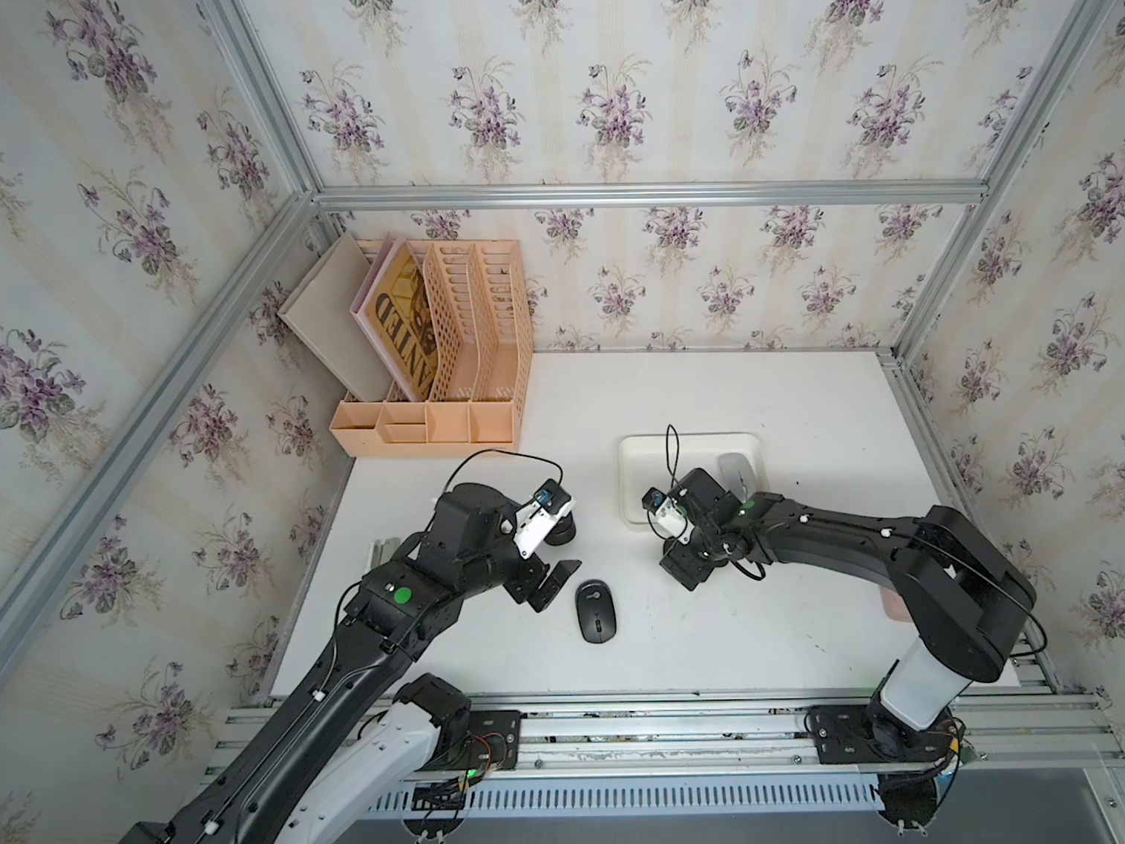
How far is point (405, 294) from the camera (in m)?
1.005
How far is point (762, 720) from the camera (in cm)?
77.5
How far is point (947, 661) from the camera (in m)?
0.482
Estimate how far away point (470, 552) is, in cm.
55.7
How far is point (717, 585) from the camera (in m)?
0.885
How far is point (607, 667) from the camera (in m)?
0.839
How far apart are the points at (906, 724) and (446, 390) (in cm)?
94.5
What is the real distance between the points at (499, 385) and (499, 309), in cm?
16.4
